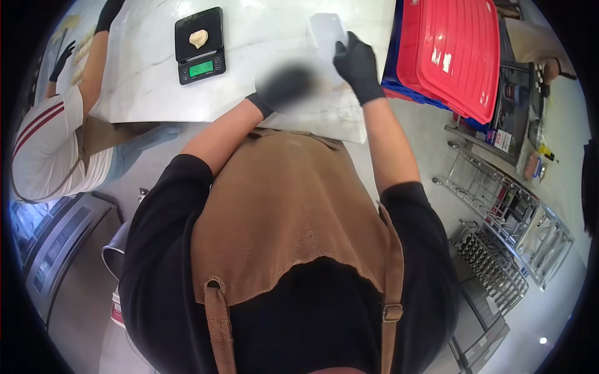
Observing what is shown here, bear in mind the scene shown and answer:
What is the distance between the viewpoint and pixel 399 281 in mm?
163

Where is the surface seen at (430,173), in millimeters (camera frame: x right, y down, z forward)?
(1452, -178, 1858)

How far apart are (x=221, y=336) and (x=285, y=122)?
1.524 ft

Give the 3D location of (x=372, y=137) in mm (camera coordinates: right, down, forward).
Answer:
(129, -97, 340)

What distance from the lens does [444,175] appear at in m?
1.925

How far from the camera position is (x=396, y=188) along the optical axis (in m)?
0.342

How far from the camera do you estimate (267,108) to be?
383 mm

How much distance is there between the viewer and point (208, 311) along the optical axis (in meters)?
0.123

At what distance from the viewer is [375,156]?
0.359 m

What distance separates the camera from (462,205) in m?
2.130

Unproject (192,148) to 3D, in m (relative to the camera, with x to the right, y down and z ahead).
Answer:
(-0.209, -0.075, 0.310)

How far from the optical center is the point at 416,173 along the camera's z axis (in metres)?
0.332

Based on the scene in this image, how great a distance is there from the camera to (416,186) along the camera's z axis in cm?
33.1
